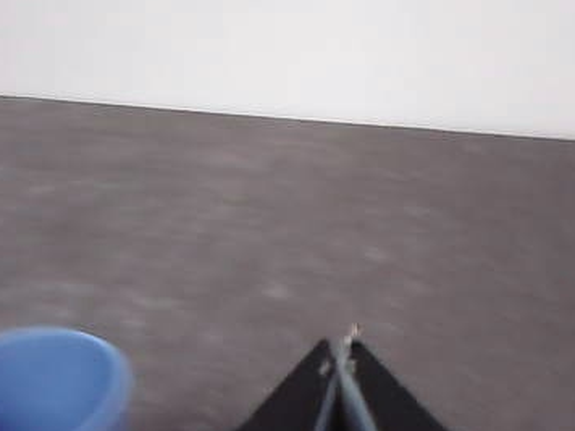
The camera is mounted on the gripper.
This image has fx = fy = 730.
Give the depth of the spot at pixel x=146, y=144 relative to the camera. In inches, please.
30.6 in
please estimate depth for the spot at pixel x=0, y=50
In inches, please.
35.4 in
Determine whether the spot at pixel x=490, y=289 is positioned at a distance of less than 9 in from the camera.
nope
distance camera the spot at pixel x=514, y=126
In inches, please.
29.8 in
